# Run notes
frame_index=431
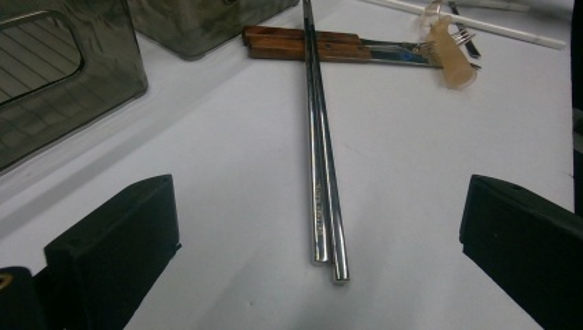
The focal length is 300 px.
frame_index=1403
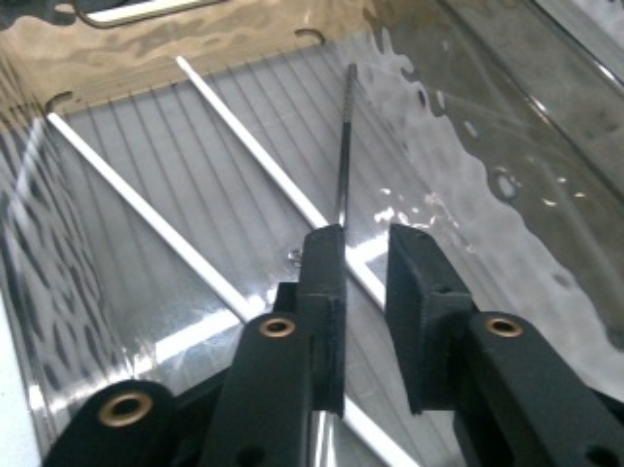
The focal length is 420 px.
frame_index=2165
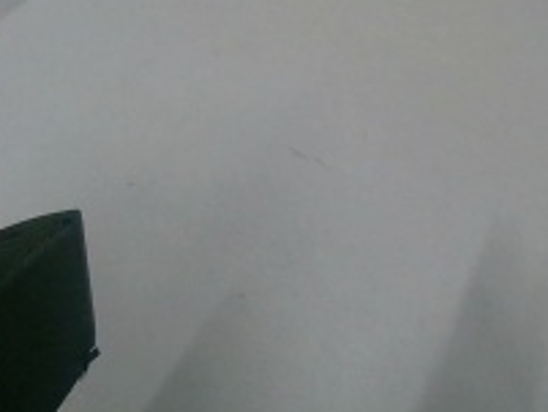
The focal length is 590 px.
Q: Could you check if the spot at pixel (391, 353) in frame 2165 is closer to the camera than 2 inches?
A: No
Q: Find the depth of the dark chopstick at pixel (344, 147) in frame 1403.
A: The depth is 8.3 inches.
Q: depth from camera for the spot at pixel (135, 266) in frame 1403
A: 6.9 inches, roughly.
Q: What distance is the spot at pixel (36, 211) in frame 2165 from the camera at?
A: The spot at pixel (36, 211) in frame 2165 sits about 5.6 inches away.
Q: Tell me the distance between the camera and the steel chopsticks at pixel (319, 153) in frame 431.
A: I'd say 6.7 inches.
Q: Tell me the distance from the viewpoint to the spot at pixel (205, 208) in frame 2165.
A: Looks like 5.7 inches.
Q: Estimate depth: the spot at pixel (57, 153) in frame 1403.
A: About 7.6 inches.
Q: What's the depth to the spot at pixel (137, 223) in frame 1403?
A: Roughly 7.2 inches from the viewpoint.
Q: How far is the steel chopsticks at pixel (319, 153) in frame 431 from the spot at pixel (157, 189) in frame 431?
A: roughly 4.2 inches
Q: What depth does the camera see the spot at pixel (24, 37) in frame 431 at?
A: 7.7 inches, roughly.
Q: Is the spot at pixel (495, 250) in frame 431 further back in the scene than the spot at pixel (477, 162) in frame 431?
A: No
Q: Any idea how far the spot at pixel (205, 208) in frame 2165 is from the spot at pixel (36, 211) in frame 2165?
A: That's roughly 1.5 inches.
